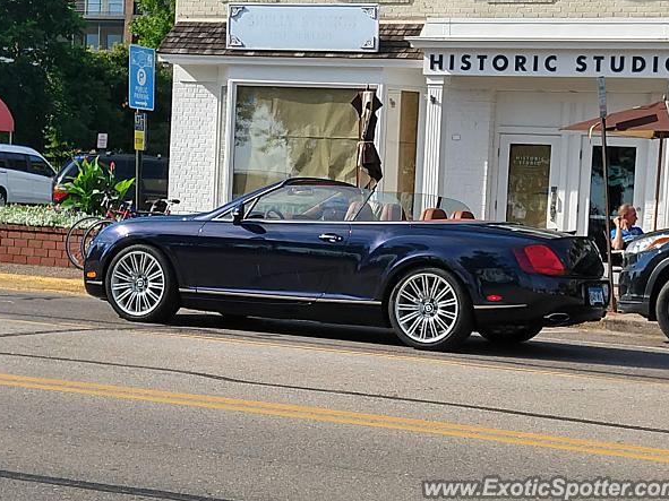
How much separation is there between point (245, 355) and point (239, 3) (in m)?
12.7

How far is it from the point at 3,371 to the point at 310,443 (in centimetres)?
285

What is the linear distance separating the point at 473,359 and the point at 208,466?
4.46 metres

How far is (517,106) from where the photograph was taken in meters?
20.7

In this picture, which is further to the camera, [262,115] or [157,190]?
[157,190]

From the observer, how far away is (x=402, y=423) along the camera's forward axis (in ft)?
24.4

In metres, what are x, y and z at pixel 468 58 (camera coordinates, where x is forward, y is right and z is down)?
(19.84, 2.09, -3.01)

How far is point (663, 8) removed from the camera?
19.4m

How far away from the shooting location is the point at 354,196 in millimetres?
11554

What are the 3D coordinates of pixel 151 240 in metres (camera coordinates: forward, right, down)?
(11.84, -1.71, -0.10)

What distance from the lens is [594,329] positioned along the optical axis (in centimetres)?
1421

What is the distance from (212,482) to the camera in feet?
19.8

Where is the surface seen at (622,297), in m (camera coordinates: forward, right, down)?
(12.74, 2.89, 0.48)

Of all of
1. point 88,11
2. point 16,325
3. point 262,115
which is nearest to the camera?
point 16,325

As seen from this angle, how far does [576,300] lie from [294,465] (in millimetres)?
4859

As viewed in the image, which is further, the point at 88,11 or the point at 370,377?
the point at 88,11

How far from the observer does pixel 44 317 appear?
12.3 m

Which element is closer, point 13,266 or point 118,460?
point 118,460

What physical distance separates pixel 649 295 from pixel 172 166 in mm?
11770

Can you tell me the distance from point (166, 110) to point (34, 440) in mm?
55101

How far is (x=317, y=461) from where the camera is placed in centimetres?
649

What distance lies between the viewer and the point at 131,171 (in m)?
28.1

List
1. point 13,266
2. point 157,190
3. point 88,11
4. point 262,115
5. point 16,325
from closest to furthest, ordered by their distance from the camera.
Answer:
1. point 16,325
2. point 13,266
3. point 262,115
4. point 157,190
5. point 88,11
